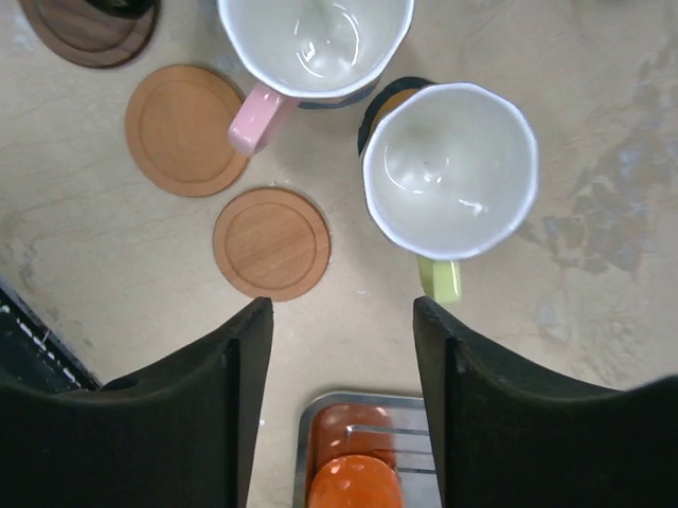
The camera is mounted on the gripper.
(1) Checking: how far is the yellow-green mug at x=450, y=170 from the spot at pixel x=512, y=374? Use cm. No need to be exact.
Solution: 22 cm
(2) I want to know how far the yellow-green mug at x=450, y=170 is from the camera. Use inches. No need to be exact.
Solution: 11 in
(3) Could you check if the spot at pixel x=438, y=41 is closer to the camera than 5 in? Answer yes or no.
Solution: no
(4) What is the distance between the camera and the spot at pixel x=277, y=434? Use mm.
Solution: 377 mm
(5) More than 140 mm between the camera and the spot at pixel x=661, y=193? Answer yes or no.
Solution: yes
